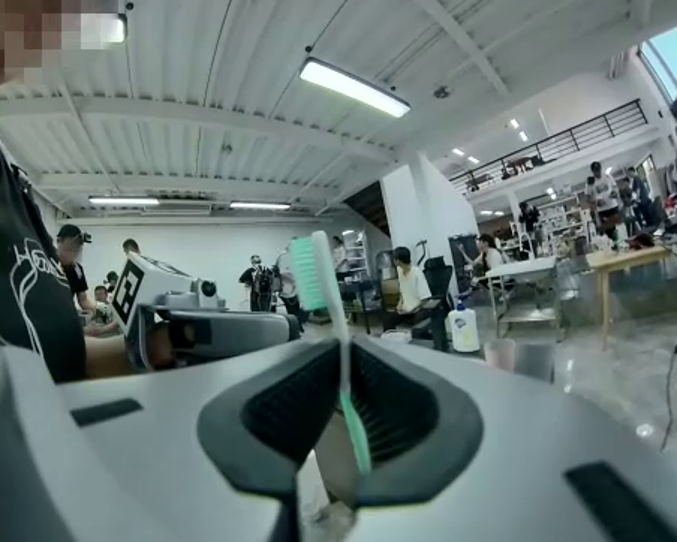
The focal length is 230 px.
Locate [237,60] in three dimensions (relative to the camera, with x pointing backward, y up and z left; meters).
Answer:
(-1.192, 1.579, 0.814)

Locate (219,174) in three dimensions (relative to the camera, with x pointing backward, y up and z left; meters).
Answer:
(-3.037, 1.429, 1.862)

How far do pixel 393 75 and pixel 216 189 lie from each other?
3.023 metres

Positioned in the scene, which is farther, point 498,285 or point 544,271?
point 498,285

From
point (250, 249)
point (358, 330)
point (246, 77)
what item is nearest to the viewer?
point (246, 77)

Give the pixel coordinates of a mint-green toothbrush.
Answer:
[342,363]

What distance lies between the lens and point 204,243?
403.0cm

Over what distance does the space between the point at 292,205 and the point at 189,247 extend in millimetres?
2179

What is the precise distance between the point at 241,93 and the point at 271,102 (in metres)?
0.312

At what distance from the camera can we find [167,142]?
2001mm

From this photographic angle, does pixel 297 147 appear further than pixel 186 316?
Yes

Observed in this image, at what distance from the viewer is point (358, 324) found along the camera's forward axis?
4115 mm

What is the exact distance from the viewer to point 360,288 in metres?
3.846

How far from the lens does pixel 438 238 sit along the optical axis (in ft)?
9.725

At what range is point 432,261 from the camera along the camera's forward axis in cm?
283.4

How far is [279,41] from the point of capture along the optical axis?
1095 millimetres

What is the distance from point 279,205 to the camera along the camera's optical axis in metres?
4.045

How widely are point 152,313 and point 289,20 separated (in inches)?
73.44
